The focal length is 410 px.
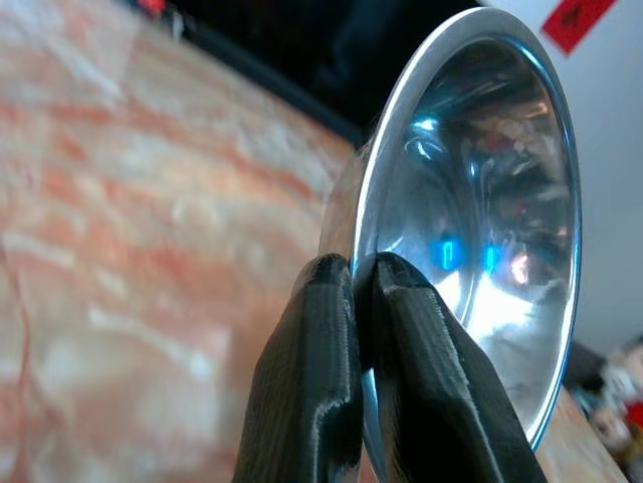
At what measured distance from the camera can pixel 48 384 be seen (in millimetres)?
169

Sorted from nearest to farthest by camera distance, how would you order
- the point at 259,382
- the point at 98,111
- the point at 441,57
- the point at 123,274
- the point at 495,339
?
the point at 259,382 < the point at 441,57 < the point at 495,339 < the point at 123,274 < the point at 98,111

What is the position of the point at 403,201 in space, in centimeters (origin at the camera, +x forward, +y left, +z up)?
(15.6, -3.0, 1.6)

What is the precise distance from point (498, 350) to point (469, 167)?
0.277ft

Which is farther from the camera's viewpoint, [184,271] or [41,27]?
[41,27]

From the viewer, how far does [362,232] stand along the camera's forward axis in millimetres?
89

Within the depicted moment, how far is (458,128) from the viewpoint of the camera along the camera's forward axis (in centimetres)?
16.4

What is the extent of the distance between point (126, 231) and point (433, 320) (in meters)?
0.252

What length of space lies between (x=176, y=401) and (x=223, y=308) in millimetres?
76

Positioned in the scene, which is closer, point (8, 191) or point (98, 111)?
point (8, 191)

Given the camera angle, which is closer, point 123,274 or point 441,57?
point 441,57

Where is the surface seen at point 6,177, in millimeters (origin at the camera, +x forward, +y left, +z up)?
(247, 195, 41)

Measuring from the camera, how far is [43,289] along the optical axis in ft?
0.664

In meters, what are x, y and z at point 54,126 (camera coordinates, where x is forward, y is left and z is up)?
(0.318, 0.214, 0.093)

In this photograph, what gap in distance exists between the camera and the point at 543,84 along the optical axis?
0.154m

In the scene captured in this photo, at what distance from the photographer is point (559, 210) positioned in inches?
7.39

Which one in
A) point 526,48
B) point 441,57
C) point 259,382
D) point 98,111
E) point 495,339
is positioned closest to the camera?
point 259,382

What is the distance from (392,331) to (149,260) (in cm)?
22.7

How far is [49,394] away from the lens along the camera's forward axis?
0.547 feet

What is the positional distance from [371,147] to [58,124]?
1.091ft

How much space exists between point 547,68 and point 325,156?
0.578 metres

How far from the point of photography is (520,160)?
0.181 metres

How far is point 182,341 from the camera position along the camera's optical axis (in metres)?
0.226
